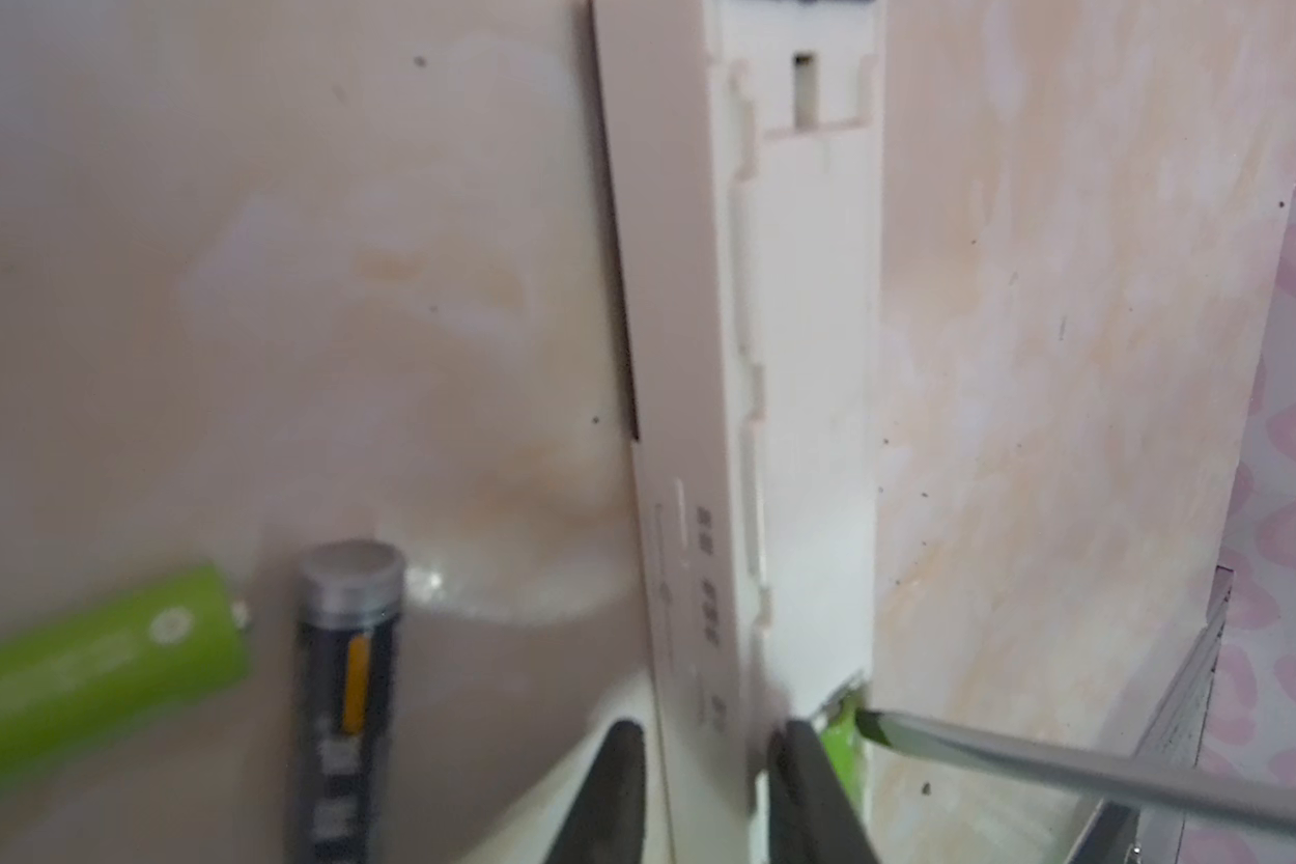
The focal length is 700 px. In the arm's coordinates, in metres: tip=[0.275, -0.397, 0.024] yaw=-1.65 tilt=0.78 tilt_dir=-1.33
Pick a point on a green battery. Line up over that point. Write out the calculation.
Green battery: pixel (145, 661)
Spot straight below the gripper: (622, 702)
Error right in the image ~ -0.053 m
Error up in the image ~ 0.037 m
Image right, in the arm's axes = (cos(yaw), sin(yaw)) = (cos(-1.65), sin(-1.65)) = (-0.079, -0.997)
Image up, in the arm's axes = (-sin(yaw), cos(yaw)) = (0.997, -0.079)
Move = error right * image right + error up * image up = -0.053 * (-0.079, -0.997) + 0.037 * (0.997, -0.079) = (0.041, 0.050) m
Goal = tip + move = (0.275, -0.397) + (0.041, 0.050) = (0.316, -0.347) m
Distance to move = sqrt(0.041**2 + 0.050**2) = 0.065 m
Already lined up (within 0.02 m)? 0.065 >= 0.02, so no
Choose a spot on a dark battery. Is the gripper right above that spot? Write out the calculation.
Dark battery: pixel (353, 575)
Spot straight below the gripper: (622, 702)
Error right in the image ~ -0.037 m
Error up in the image ~ 0.037 m
Image right, in the arm's axes = (cos(yaw), sin(yaw)) = (cos(-1.65), sin(-1.65)) = (-0.079, -0.997)
Image up, in the arm's axes = (-sin(yaw), cos(yaw)) = (0.997, -0.079)
Move = error right * image right + error up * image up = -0.037 * (-0.079, -0.997) + 0.037 * (0.997, -0.079) = (0.040, 0.034) m
Goal = tip + move = (0.275, -0.397) + (0.040, 0.034) = (0.315, -0.363) m
Distance to move = sqrt(0.040**2 + 0.034**2) = 0.052 m
Lined up (within 0.02 m)? 0.052 >= 0.02, so no
